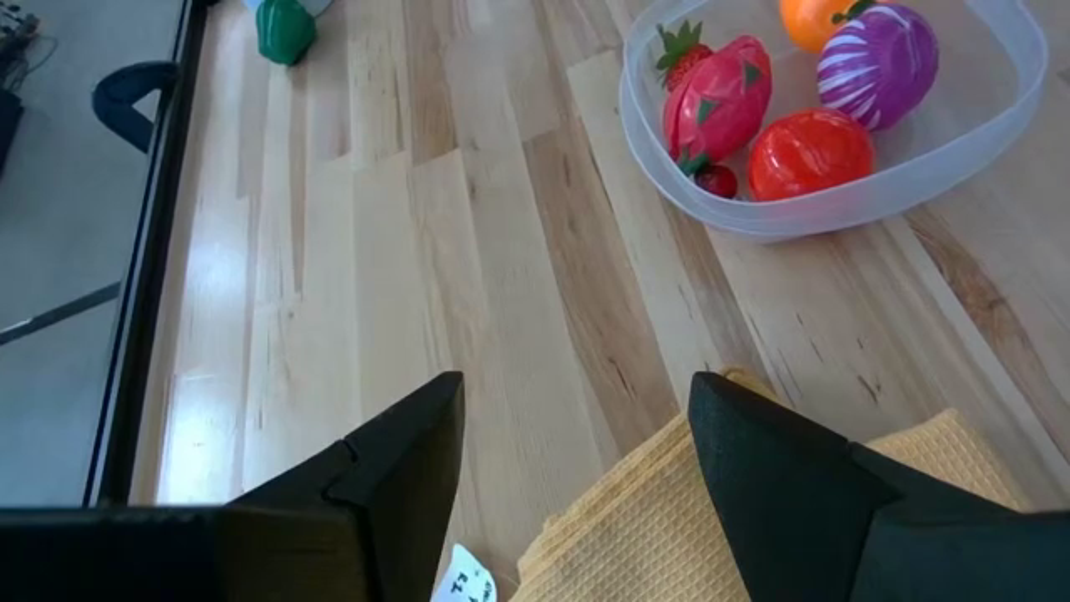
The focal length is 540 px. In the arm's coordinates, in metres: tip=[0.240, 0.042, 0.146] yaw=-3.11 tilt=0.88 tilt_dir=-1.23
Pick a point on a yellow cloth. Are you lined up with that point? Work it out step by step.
Yellow cloth: at (632, 545)
Spot straight below the gripper: (676, 488)
Offset right in the picture: about -0.021 m
Offset up in the picture: about -0.020 m
Picture right, in the arm's axes = (cos(yaw), sin(yaw)) = (cos(-3.11), sin(-3.11)) = (-1.000, -0.032)
Picture up, in the arm's axes = (-sin(yaw), cos(yaw)) = (0.032, -1.000)
Move = offset right * picture right + offset up * picture up = -0.021 * (-1.000, -0.032) + (-0.020) * (0.032, -1.000) = (0.020, 0.021) m
Target = tip + move = (0.240, 0.042) + (0.020, 0.021) = (0.260, 0.063) m
Length of the move = sqrt(0.020^2 + 0.021^2) = 0.029 m
Lined up (within 0.02 m)? 0.029 >= 0.02, so no
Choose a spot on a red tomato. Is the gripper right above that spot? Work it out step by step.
Red tomato: at (811, 153)
Spot straight below the gripper: (676, 488)
Offset right in the picture: about 0.080 m
Offset up in the picture: about 0.145 m
Picture right, in the arm's axes = (cos(yaw), sin(yaw)) = (cos(-3.11), sin(-3.11)) = (-1.000, -0.032)
Picture up, in the arm's axes = (-sin(yaw), cos(yaw)) = (0.032, -1.000)
Move = offset right * picture right + offset up * picture up = 0.080 * (-1.000, -0.032) + 0.145 * (0.032, -1.000) = (-0.075, -0.148) m
Target = tip + move = (0.240, 0.042) + (-0.075, -0.148) = (0.165, -0.106) m
Length of the move = sqrt((-0.075)^2 + (-0.148)^2) = 0.166 m
Lined up (within 0.02 m)? 0.166 >= 0.02, so no
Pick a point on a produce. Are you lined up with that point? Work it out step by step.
Produce: at (878, 66)
Spot straight below the gripper: (676, 488)
Offset right in the picture: about 0.114 m
Offset up in the picture: about 0.175 m
Picture right, in the arm's axes = (cos(yaw), sin(yaw)) = (cos(-3.11), sin(-3.11)) = (-1.000, -0.032)
Picture up, in the arm's axes = (-sin(yaw), cos(yaw)) = (0.032, -1.000)
Move = offset right * picture right + offset up * picture up = 0.114 * (-1.000, -0.032) + 0.175 * (0.032, -1.000) = (-0.108, -0.179) m
Target = tip + move = (0.240, 0.042) + (-0.108, -0.179) = (0.132, -0.137) m
Length of the move = sqrt((-0.108)^2 + (-0.179)^2) = 0.209 m
Lined up (within 0.02 m)? 0.209 >= 0.02, so no
